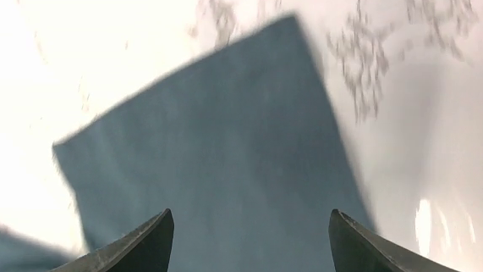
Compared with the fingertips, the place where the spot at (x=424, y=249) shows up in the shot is lower.
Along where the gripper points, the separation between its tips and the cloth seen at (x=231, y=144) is 63mm.
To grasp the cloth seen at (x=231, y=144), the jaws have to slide left.
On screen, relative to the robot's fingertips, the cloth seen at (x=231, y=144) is higher.
